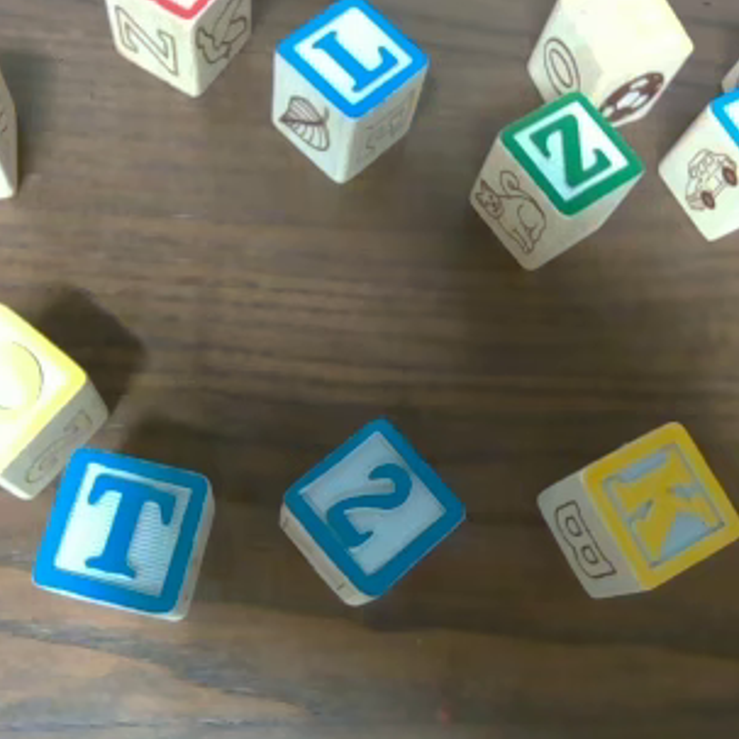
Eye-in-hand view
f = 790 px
For the yellow cube at pixel (642, 520), the width is 40 mm.
The camera sees the yellow cube at pixel (642, 520) at a depth of 177 mm.
